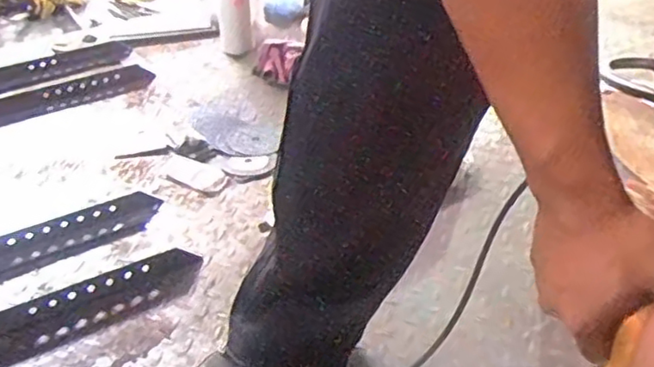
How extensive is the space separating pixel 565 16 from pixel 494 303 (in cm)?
58.9

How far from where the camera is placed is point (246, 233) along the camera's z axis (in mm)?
1000

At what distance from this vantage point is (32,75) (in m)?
1.423

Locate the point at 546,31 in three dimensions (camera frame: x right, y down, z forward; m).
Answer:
(0.120, -0.084, 0.364)

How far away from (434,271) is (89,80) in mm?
902

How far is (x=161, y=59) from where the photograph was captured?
1.567 metres

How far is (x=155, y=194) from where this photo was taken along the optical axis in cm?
108.5

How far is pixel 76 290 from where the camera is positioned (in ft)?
2.809

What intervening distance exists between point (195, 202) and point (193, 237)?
0.286ft

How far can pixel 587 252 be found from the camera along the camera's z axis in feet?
1.445

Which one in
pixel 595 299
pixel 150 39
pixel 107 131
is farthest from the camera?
pixel 150 39

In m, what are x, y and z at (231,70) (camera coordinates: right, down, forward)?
(-0.229, -0.270, 1.517)

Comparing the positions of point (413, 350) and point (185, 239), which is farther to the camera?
point (185, 239)

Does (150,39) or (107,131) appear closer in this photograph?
(107,131)

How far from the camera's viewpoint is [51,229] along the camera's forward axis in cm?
97.4

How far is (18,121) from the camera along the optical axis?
1.311 metres

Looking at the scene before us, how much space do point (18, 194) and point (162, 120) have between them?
1.044 feet

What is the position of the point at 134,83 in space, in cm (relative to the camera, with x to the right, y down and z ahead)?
(-43.4, -22.5, 142.7)

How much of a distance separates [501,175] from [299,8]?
852 mm

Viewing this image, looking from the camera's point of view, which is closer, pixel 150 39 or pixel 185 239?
pixel 185 239

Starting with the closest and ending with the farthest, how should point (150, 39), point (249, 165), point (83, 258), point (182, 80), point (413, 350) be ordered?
1. point (413, 350)
2. point (83, 258)
3. point (249, 165)
4. point (182, 80)
5. point (150, 39)

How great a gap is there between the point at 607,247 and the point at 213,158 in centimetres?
84.2

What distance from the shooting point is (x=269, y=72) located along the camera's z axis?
1428 millimetres
